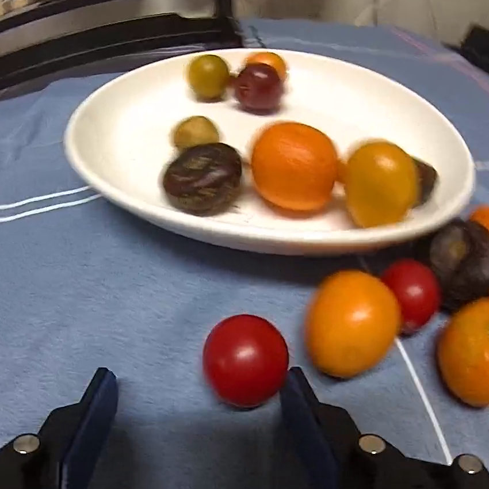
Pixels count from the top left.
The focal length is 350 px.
| the red tomato seen at column 245, row 355 real width | 0.03 m |
| the small orange seen at column 293, row 160 range from camera | 0.14 m |
